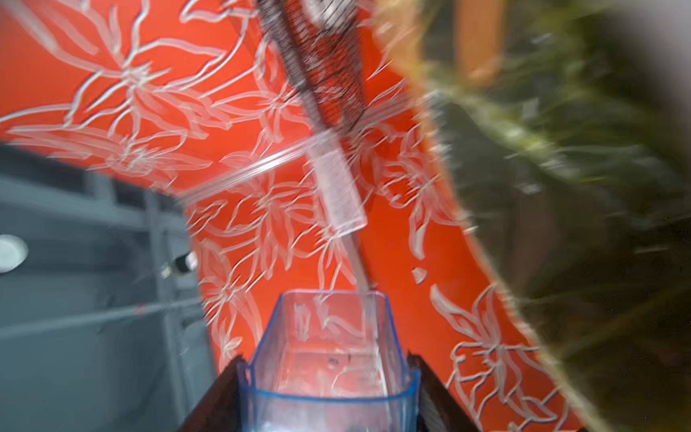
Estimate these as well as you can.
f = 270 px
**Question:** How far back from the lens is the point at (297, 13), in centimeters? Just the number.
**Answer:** 46.1

